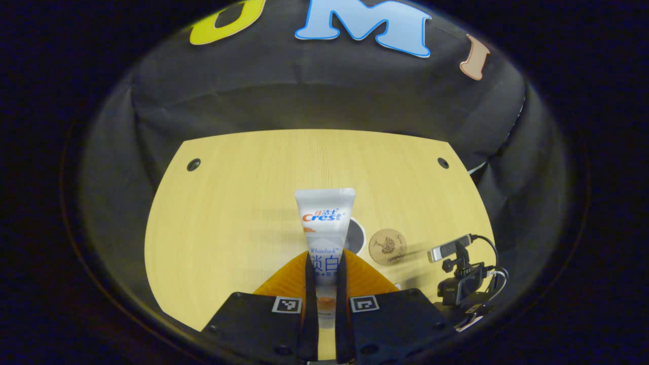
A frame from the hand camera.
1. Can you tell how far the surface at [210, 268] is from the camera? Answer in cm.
25.7 cm.
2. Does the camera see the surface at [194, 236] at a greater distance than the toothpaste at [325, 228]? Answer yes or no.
Yes.
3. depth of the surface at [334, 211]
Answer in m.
0.114 m.
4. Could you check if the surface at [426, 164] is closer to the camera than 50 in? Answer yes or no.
Yes.
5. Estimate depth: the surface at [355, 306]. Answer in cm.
6.0 cm.
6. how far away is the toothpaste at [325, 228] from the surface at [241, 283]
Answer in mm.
301 mm.
